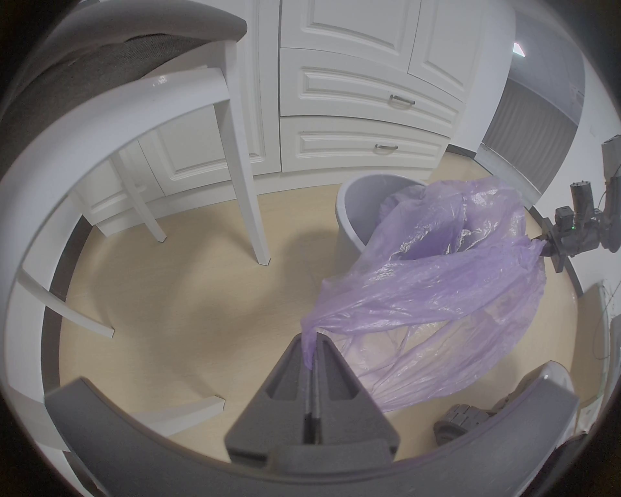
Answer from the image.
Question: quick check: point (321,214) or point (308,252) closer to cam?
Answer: Depth-wise, of point (321,214) and point (308,252), the nearer is point (308,252).

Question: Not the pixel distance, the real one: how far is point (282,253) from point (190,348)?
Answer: Straight-line distance, point (282,253) to point (190,348): 0.319 m.

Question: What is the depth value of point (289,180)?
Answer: Seen from the camera, point (289,180) lies at a depth of 0.570 m.

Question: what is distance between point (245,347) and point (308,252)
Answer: Taking depth into account, point (245,347) and point (308,252) are 0.273 m apart.

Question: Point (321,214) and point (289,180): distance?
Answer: The real-world distance between point (321,214) and point (289,180) is approximately 0.174 m.

